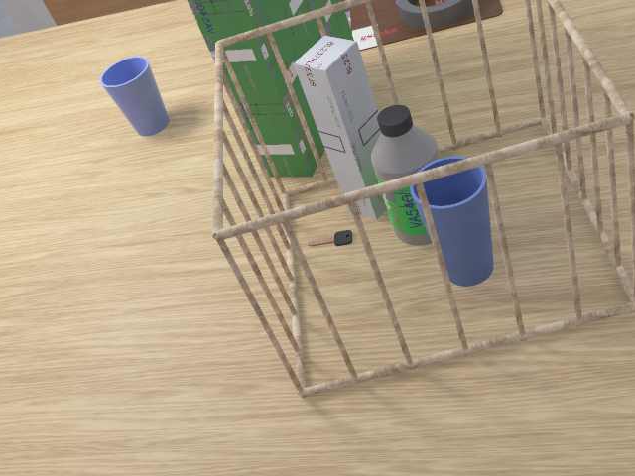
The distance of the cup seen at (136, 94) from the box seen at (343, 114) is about 387 millimeters.
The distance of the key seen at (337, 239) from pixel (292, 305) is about 105 millimeters.
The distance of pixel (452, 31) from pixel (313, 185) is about 316 millimeters.
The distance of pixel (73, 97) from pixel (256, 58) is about 507 millimeters.
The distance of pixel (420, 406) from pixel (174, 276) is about 330 millimeters.
